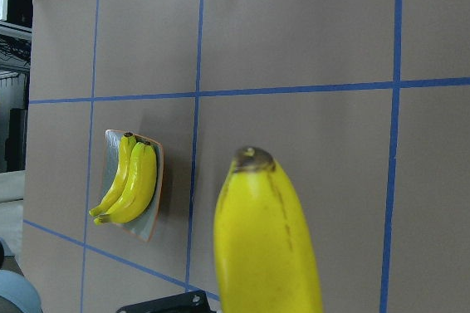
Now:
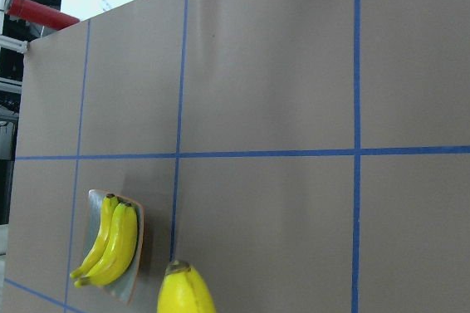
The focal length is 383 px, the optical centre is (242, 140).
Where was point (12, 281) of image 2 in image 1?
[31, 223]
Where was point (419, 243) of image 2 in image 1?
[458, 179]
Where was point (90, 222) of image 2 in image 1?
[108, 162]
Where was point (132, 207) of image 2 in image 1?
[151, 146]
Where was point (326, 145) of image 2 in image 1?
[360, 78]
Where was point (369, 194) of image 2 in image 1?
[405, 129]
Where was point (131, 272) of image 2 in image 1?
[151, 211]
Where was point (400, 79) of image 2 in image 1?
[447, 2]
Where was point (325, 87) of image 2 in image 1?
[360, 15]
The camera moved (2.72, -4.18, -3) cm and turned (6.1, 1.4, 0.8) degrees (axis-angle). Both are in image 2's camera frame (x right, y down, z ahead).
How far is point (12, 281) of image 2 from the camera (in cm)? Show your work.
Same point in image 1: (31, 223)
Lens distortion: small
With the camera's turn undone = (31, 223) rotated by (-6.1, -1.4, -0.8) degrees = (14, 272)
Parallax in y = 272 - 281 = -9 px, too small to triangulate
Depth by eye ~ 124.2 cm
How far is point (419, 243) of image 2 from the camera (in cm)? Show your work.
Same point in image 1: (458, 179)
Lens distortion: small
With the camera's turn undone = (458, 179) rotated by (-6.1, -1.4, -0.8) degrees = (450, 217)
Parallax in x = 450 - 419 = 31 px
Pixels from centre = 450 - 242 = 208 px
Depth = (focal length * move right - pixels from centre * move ahead) / parallax = (383 * 2.72 - 208 * (-3)) / 31 = (1041.76 - (-624)) / 31 = 1665.76 / 31 = 53.7 cm
